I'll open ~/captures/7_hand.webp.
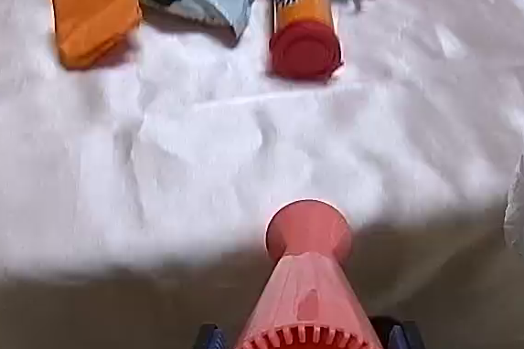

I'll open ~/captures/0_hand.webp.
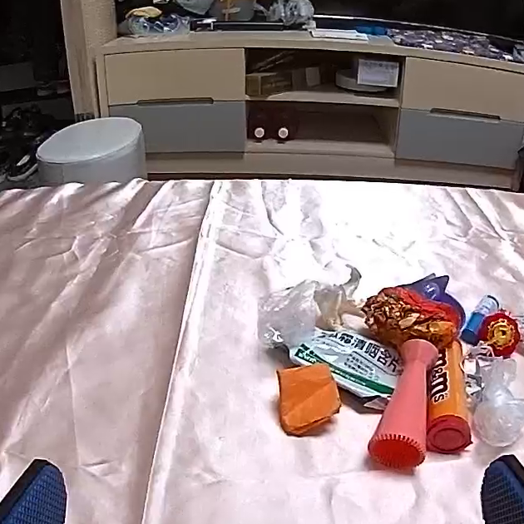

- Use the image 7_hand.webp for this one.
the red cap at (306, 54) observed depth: 9.7 inches
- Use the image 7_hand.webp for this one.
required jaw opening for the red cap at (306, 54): 1.2 inches
